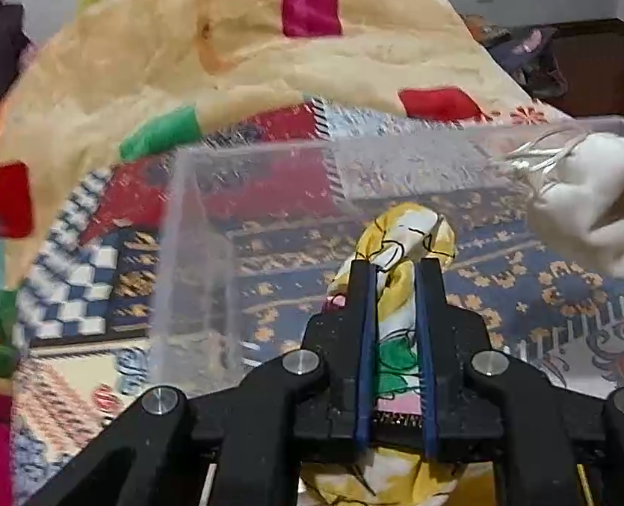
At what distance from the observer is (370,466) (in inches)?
3.38

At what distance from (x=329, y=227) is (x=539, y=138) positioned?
129mm

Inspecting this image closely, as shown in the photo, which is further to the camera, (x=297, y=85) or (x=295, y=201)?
(x=297, y=85)

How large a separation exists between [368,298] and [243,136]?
311mm

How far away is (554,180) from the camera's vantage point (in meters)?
0.13

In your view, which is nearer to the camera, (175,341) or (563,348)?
(175,341)

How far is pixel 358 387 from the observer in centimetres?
8.2

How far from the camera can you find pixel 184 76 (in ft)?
1.73

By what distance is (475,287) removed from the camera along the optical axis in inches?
9.39

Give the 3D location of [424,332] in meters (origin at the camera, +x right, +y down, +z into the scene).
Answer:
(0.022, 0.017, 0.091)

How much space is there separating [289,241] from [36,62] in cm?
55.8

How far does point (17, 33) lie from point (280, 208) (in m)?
0.71

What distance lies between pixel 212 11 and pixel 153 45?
0.292 feet

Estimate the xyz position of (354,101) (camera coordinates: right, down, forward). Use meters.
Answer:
(0.044, -0.163, 0.477)

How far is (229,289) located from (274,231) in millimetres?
41

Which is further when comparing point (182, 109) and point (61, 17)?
point (61, 17)

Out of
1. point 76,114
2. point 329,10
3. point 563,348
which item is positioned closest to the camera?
point 563,348

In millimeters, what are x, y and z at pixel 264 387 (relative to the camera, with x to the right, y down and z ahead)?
(-9, 25, 82)

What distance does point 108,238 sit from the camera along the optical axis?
286 mm

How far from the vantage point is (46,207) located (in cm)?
46.3

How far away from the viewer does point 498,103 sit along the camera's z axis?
469 mm

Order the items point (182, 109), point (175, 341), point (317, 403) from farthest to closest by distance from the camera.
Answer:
point (182, 109)
point (175, 341)
point (317, 403)

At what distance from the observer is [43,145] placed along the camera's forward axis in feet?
1.57
